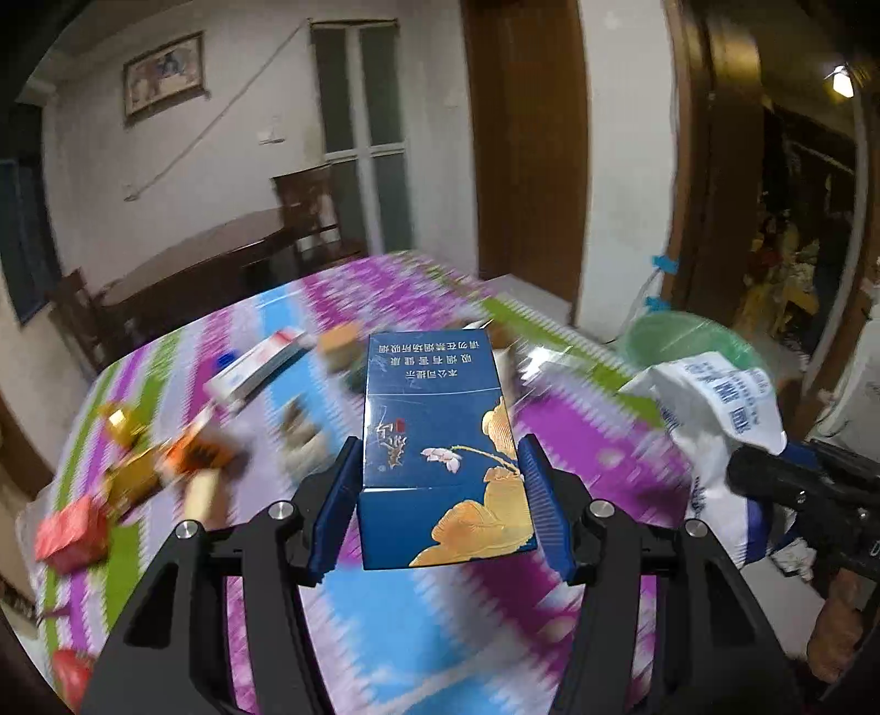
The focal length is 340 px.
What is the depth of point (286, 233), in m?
1.158
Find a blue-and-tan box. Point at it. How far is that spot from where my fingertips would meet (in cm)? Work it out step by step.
Where the fingertips would meet: pixel (442, 452), depth ≈ 13.1 cm
Blue-and-tan box: pixel (444, 493), depth ≈ 10.1 cm
Forward = object depth − fingertip depth = 10.1 − 13.1 = -3.0 cm
Right of the fingertips ≈ 0.1 cm
Down from the fingertips ≈ 0.6 cm
Distance = √(forward² + right² + down²) = √((-3.0)² + 0.1² + 0.6²) = 3.1 cm
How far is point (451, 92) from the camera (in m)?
1.730
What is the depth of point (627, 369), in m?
0.324
